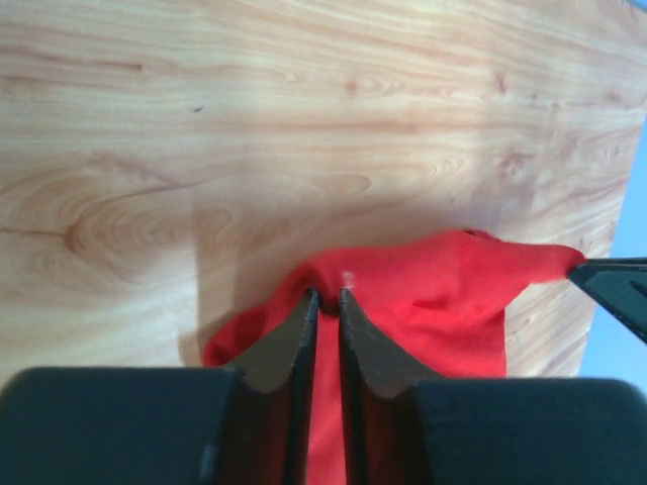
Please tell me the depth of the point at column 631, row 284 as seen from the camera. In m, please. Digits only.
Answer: 0.253
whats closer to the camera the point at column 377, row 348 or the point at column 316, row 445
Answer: point at column 377, row 348
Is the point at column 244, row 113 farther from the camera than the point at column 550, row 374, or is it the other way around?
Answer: point at column 550, row 374
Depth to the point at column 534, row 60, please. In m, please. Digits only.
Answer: 0.308
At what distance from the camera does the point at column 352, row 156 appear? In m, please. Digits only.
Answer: 0.214
